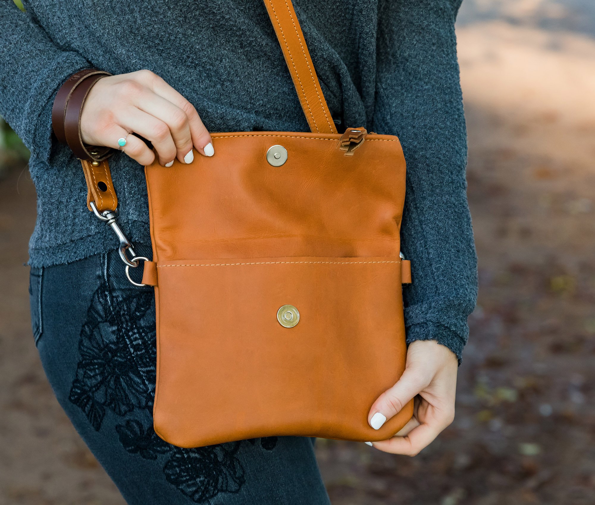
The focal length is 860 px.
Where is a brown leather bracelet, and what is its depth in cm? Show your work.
Pixel: (75, 122)
Opposite edges: (82, 79), (84, 158)
Size in pixels = √((84 - 82)² + (158 - 79)²) = 79 px
True size ≈ 6.2 cm
Distance from the camera = focal length × true size / size in pixels = 860 × 6.2 / 79 = 67.5 cm
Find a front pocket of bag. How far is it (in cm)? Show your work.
Pixel: (272, 357)
Opposite edges: (157, 362), (404, 333)
Size in pixels = √((404 - 157)² + (362 - 333)²) = 249 px
True size ≈ 19.9 cm
Distance from the camera = focal length × true size / size in pixels = 860 × 19.9 / 249 = 68.7 cm
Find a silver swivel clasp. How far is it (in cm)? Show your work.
Pixel: (119, 233)
Opposite edges: (94, 201), (136, 266)
Size in pixels = √((136 - 94)² + (266 - 201)²) = 77 px
True size ≈ 6.2 cm
Distance from the camera = focal length × true size / size in pixels = 860 × 6.2 / 77 = 69.2 cm
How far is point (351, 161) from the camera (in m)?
0.709
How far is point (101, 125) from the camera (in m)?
0.655
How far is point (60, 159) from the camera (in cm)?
71.1
